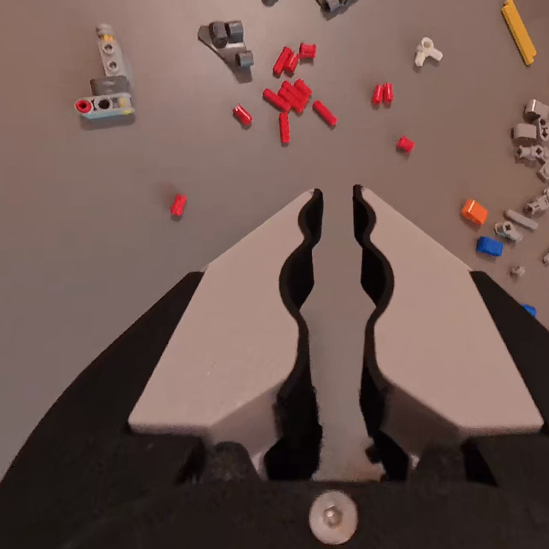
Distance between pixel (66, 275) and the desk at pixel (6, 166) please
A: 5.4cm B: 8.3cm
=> A: 5.4cm
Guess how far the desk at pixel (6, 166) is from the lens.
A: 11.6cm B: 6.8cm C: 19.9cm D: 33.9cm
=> C: 19.9cm
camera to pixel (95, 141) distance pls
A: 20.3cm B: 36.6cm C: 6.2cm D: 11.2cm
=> A: 20.3cm
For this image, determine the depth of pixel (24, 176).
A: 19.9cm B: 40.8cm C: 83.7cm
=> A: 19.9cm
